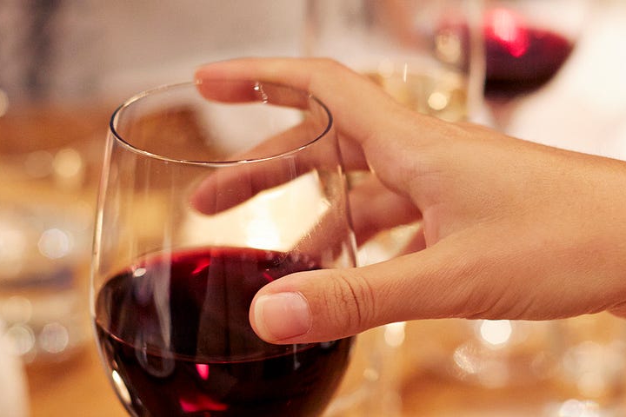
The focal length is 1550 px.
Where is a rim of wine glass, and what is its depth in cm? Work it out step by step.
Pixel: (228, 162)
Endpoints: (111, 125), (331, 131)
Size in pixels = √((331 − 111)² + (131 − 125)²) = 220 px
True size ≈ 6.5 cm
Depth = focal length × true size ÷ size in pixels = 1550 × 6.5 ÷ 220 = 45.8 cm
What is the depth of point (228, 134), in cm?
50.1
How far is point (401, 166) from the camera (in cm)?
45.6
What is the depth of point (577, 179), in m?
0.446
